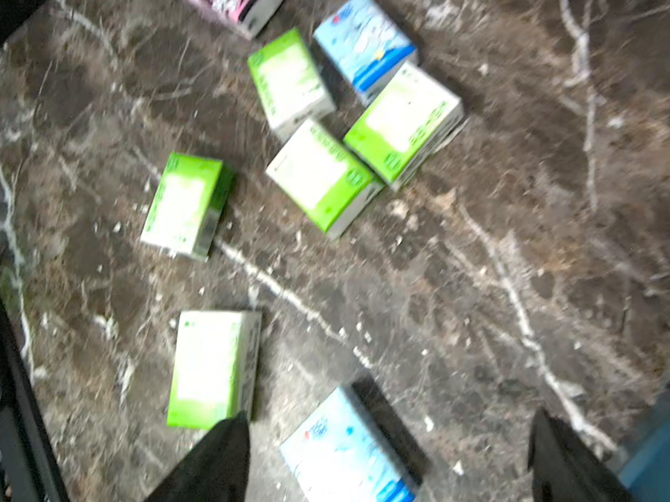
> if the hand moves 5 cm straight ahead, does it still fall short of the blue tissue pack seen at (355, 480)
Yes.
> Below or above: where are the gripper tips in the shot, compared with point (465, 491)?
Above.
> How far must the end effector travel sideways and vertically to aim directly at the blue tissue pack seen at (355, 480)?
Left 1.8 cm, down 15.9 cm.
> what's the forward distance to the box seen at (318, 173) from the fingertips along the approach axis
About 21.6 cm.
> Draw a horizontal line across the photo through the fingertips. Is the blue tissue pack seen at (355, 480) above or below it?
Below.
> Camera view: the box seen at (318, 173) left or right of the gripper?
Left.
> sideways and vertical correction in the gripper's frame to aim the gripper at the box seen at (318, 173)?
Left 5.0 cm, down 2.9 cm.
